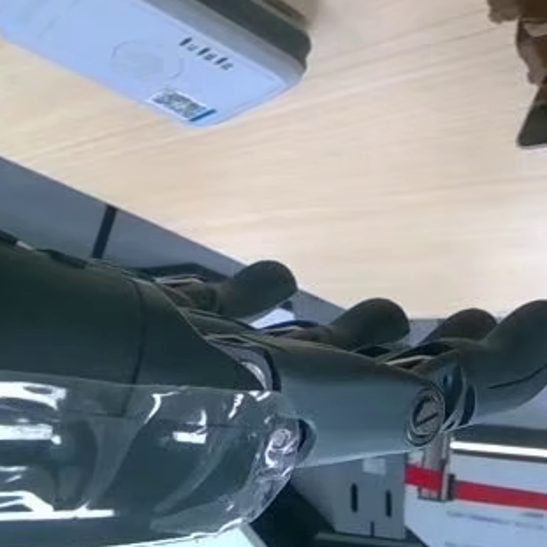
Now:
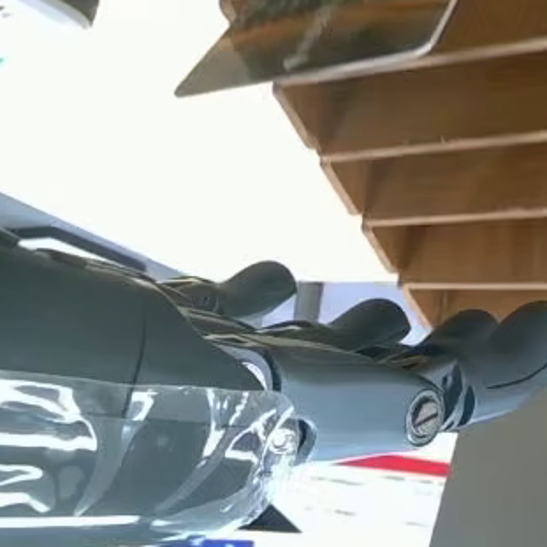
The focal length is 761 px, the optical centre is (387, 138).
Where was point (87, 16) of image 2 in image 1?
[301, 63]
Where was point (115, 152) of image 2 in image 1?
[299, 194]
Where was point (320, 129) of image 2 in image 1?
out of view
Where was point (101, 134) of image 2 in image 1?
[288, 178]
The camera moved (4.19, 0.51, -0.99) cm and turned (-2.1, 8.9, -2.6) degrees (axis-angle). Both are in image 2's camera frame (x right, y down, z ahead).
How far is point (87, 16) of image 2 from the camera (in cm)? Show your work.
Same point in image 1: (301, 63)
Lens distortion: small
With the camera's turn undone = (301, 63) rotated by (2.1, -8.9, 2.6) degrees = (182, 25)
Shift in x = 182 - 87 = 95 px
Pixels from centre = 182 - 387 = -205 px
Depth = (focal length × move right - pixels from centre × move ahead) / shift = (761 × 4.19 - (-205) × (-0.99)) / 95 = (3188.59 - 202.95) / 95 = 2985.64 / 95 = 31.4 cm
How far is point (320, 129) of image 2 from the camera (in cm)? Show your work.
Same point in image 1: out of view, so can't triangulate
Estimated depth ≈ 19.7 cm
